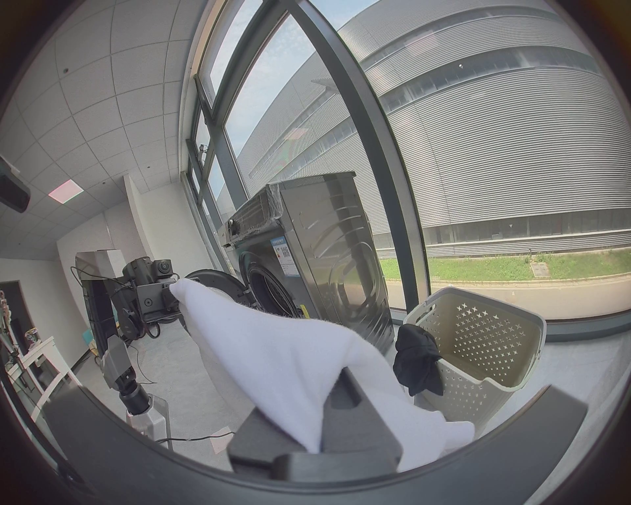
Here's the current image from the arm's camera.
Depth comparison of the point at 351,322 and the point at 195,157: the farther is the point at 195,157.
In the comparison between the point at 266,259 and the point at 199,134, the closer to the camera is the point at 266,259.
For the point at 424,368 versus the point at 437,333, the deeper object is the point at 437,333.
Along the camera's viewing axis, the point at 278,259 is 47.7 cm out.
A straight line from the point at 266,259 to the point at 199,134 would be 300.2 cm long.
